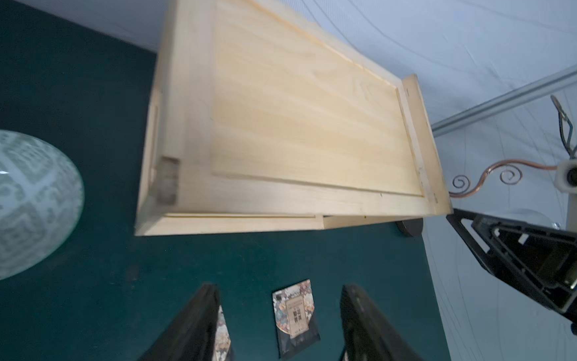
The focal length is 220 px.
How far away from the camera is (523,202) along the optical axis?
21.33 inches

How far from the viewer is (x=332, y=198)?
16.9cm

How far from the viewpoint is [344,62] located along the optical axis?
8.90 inches

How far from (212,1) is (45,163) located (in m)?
0.212

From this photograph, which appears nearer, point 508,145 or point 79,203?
point 79,203

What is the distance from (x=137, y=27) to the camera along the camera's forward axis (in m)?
0.296

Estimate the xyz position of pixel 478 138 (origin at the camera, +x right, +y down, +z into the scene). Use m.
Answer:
(0.507, -0.107, 0.609)

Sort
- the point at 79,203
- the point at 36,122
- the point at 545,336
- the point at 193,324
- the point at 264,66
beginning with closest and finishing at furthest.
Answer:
the point at 193,324
the point at 264,66
the point at 79,203
the point at 36,122
the point at 545,336

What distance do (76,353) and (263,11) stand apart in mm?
346

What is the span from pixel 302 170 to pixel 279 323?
283 mm

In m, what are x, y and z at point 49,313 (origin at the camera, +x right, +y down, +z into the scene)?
(-0.233, 0.121, 0.213)

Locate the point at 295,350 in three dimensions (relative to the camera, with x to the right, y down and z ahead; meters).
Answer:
(0.011, 0.244, 0.353)

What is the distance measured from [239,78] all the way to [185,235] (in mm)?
229

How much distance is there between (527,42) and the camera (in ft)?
1.320

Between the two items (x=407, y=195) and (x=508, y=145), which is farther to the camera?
(x=508, y=145)

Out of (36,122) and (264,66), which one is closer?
(264,66)

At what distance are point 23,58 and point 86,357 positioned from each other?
0.316 m

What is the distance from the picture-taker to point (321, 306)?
39.8cm

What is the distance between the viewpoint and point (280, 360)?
33.5 centimetres

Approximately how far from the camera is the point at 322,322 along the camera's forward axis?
39.3cm

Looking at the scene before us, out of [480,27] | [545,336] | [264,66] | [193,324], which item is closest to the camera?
[193,324]

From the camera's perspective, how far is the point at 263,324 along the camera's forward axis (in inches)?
13.13

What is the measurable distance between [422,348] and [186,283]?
0.555 meters
